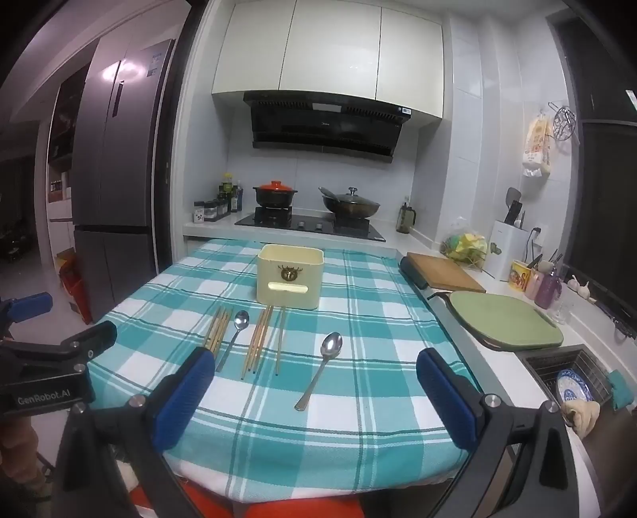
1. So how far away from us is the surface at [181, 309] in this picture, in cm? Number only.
53.0
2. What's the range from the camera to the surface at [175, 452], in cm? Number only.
24.6
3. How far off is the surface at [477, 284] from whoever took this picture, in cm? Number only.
69.0
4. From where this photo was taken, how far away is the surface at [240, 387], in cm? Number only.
35.4
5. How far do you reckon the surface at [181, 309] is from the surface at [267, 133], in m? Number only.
1.181
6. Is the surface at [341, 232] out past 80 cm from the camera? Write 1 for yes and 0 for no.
1
